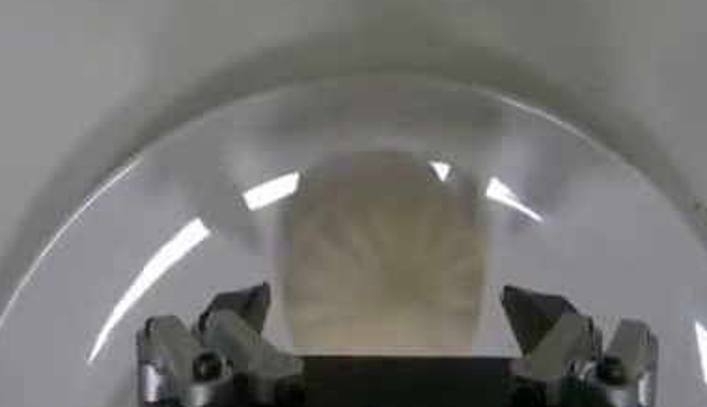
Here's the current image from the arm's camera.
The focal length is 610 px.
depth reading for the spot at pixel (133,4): 239 millimeters
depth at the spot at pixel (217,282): 248 millimeters
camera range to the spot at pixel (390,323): 258 millimeters
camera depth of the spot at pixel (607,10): 255 millimeters
